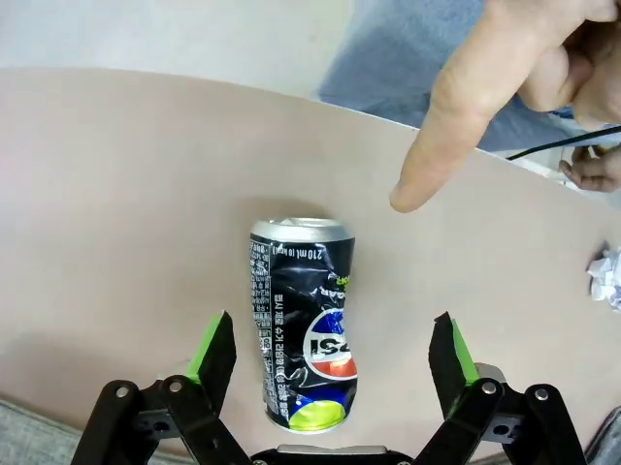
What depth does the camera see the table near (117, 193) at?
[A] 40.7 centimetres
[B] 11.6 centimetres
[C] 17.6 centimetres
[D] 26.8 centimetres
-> C
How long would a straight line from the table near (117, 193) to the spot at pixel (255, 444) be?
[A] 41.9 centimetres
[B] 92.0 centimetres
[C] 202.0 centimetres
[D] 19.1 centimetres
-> D
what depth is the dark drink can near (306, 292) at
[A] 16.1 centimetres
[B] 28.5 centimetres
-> A
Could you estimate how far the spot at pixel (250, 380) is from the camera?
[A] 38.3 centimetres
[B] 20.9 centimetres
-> B
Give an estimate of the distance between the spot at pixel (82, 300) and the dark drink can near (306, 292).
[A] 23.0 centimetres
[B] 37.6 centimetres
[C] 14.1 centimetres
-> C
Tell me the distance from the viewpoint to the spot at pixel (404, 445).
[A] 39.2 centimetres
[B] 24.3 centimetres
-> B
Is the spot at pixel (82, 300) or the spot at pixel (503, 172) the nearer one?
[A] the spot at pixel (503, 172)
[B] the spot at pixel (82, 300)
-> B
